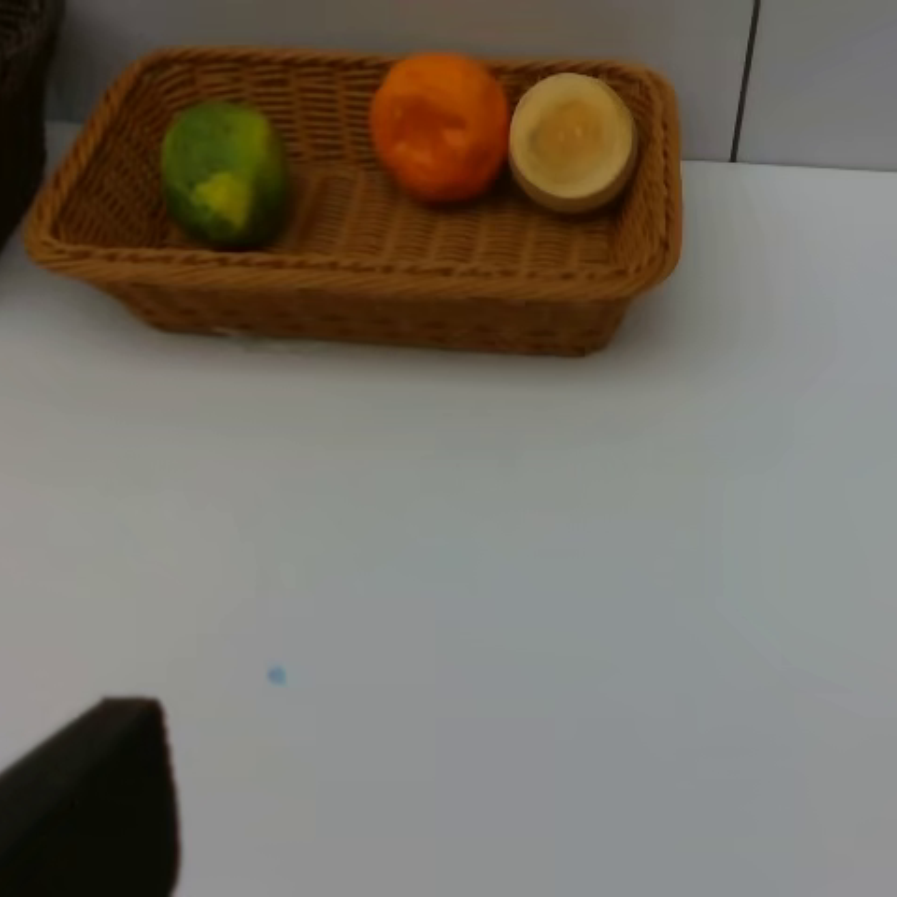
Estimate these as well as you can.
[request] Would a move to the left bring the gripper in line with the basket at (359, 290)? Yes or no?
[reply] Yes.
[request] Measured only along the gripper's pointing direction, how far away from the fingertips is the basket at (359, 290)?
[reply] Approx. 379 mm.
